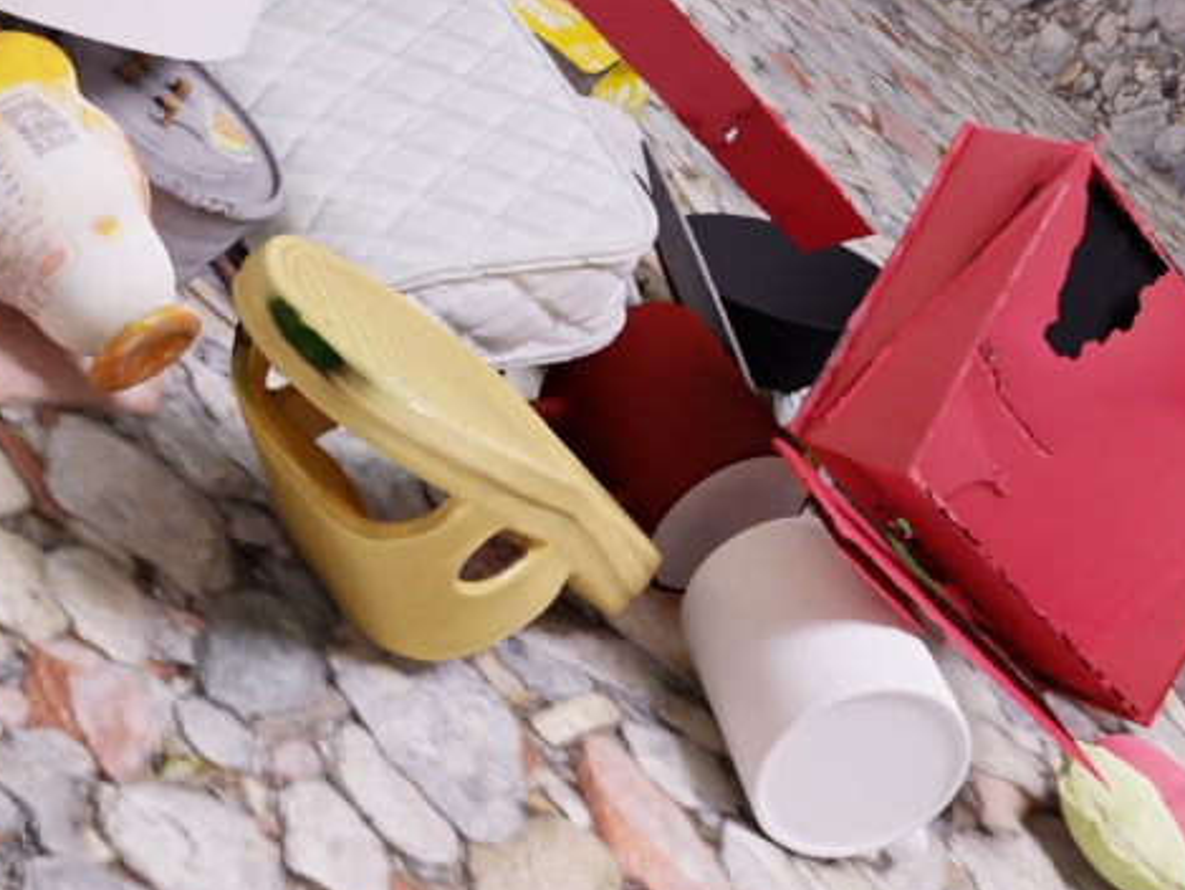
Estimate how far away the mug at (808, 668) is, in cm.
78.8
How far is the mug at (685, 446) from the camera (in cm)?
85.1
